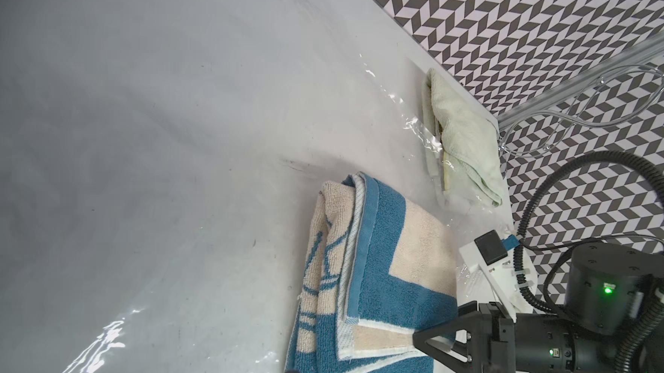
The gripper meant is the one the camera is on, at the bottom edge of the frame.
From the fingertips, how far forward (along the gripper axis) is the folded towel at 370,282? Answer in inches. Answer in a sentence.
Counting only the direction the gripper points, the folded towel at 370,282 is ahead of the jaw tips by 4.7 inches.
Estimate the distance between the fingertips and the vacuum bag at 78,360. Answer in inches. Answer in a sentence.
The straight-line distance between the gripper tips and the vacuum bag at 78,360 is 7.0 inches.
